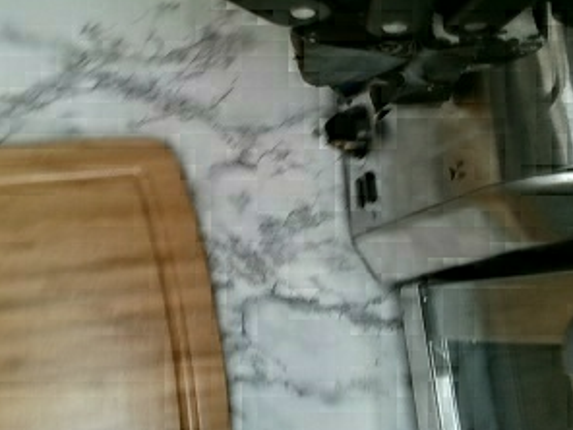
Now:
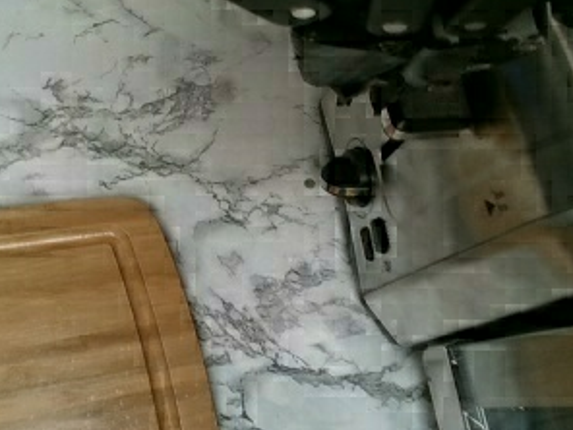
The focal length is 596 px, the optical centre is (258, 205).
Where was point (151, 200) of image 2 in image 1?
[174, 142]
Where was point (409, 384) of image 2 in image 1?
[388, 316]
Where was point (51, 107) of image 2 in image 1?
[88, 50]
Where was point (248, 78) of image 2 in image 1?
[266, 31]
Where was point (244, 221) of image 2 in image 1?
[254, 166]
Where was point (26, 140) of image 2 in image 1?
[65, 80]
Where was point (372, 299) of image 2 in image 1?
[361, 241]
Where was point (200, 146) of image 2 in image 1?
[219, 93]
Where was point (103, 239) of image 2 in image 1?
[130, 175]
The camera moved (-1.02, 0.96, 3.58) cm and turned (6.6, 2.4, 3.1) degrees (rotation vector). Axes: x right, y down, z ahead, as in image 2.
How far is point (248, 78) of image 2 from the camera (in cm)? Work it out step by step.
Same point in image 1: (266, 31)
Lens distortion: small
Without the rotation = (266, 31) rotated by (-6.6, -2.4, -3.1) degrees = (234, 104)
Shift in y = 104 - 78 = 26 px
Pixels from centre = 104 - 205 = -101 px
Depth = (focal length * move down - pixels from centre * move ahead) / shift = (596 * 0.96 - (-101) * 3.58) / 26 = (572.16 - (-361.58)) / 26 = 933.74 / 26 = 35.9 cm
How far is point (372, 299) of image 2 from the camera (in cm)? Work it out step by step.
Same point in image 1: (361, 241)
Lens distortion: small
Without the rotation = (361, 241) rotated by (-6.6, -2.4, -3.1) degrees = (340, 305)
Shift in x = 340 - 372 = -32 px
Pixels from centre = 340 - 258 = 82 px
Depth = (focal length * move right - pixels from centre * move ahead) / shift = (596 * (-1.02) - 82 * 3.58) / (-32) = (-607.92 - 293.56) / (-32) = -901.48 / (-32) = 28.2 cm
